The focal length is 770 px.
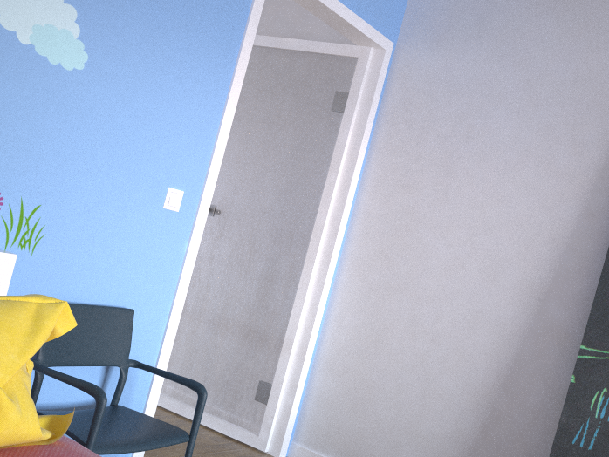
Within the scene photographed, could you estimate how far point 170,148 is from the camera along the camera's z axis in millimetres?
2835

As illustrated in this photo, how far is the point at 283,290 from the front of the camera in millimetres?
3888

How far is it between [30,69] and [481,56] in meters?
2.10

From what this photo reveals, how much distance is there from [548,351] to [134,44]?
204cm

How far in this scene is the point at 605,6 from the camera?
10.8 feet

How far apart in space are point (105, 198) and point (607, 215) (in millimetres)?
1996

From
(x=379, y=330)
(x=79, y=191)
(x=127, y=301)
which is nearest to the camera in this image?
(x=79, y=191)

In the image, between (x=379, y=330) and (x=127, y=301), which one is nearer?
(x=127, y=301)

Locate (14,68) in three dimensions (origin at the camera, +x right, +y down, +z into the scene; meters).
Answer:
(-0.84, -0.47, 2.30)

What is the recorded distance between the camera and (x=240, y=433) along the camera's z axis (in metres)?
3.88

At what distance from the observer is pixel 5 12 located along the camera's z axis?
2.25 m

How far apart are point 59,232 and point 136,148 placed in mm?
398

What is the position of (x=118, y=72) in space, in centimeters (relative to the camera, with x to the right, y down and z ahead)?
(-61, -51, 259)

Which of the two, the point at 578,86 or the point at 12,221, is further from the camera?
the point at 578,86

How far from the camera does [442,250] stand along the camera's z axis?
3.55 metres

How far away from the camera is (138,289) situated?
2848 millimetres

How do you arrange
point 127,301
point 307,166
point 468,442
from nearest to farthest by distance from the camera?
point 127,301, point 468,442, point 307,166

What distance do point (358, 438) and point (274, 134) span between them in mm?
1595

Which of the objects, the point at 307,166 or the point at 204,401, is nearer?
the point at 204,401

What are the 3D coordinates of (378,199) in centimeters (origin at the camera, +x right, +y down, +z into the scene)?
(36, -14, 380)

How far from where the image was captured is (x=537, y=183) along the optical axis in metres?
3.34

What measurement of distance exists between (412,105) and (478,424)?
154 centimetres

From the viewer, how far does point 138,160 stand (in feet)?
8.95
